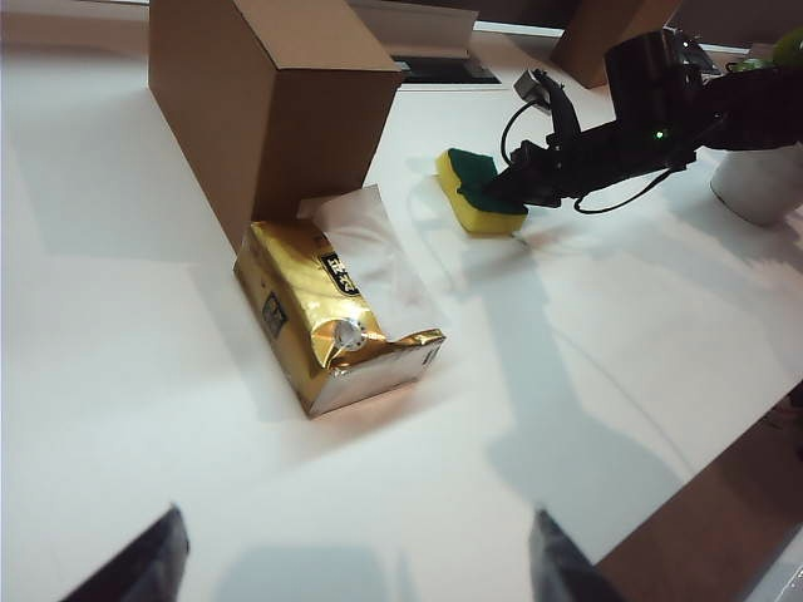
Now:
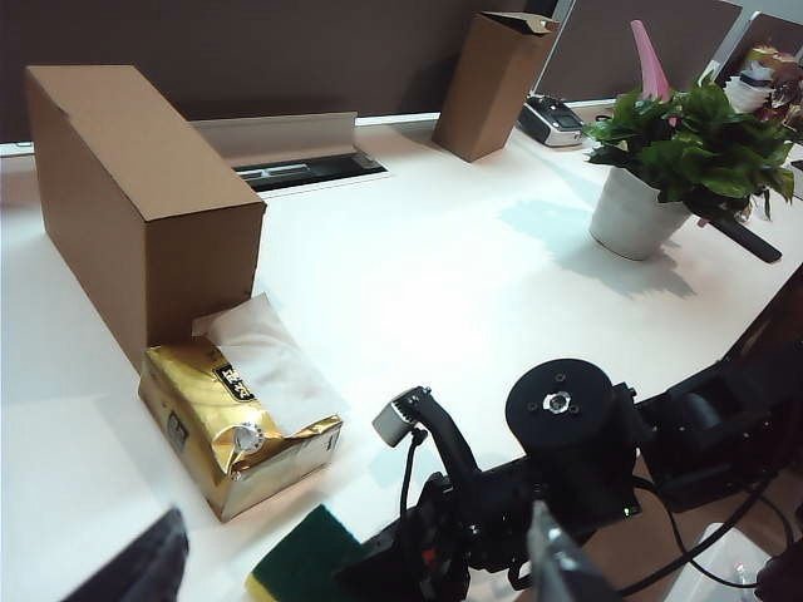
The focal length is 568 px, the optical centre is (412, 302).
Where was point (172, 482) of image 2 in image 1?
[262, 368]
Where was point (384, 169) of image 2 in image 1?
[497, 81]
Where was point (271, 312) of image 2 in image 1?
[380, 208]
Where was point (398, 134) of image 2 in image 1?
[514, 46]
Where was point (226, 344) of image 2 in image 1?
[333, 232]
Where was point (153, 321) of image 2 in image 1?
[262, 193]
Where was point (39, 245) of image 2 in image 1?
[139, 100]
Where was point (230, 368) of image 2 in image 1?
[335, 257]
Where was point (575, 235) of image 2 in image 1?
[695, 186]
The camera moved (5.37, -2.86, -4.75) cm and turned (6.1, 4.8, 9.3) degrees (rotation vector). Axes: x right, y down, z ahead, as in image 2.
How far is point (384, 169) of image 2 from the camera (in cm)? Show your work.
In image 1: (497, 81)
Lens distortion: small
Without the rotation = (497, 81) rotated by (-6.1, -4.8, -9.3) degrees = (416, 143)
Shift in x = 416 − 384 = 32 px
Pixels from centre = 416 − 412 = 4 px
Depth = (focal length × move right − pixels from centre × move ahead) / shift = (568 × 5.37 − 4 × (-4.75)) / 32 = (3050.16 − (-19)) / 32 = 3069.16 / 32 = 95.9 cm
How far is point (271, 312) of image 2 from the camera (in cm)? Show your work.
In image 1: (380, 208)
Lens distortion: small
Without the rotation = (380, 208) rotated by (-6.1, -4.8, -9.3) degrees = (323, 279)
Shift in x = 323 − 271 = 52 px
Pixels from centre = 323 − 412 = -89 px
Depth = (focal length × move right − pixels from centre × move ahead) / shift = (568 × 5.37 − (-89) × (-4.75)) / 52 = (3050.16 − 422.75) / 52 = 2627.41 / 52 = 50.5 cm
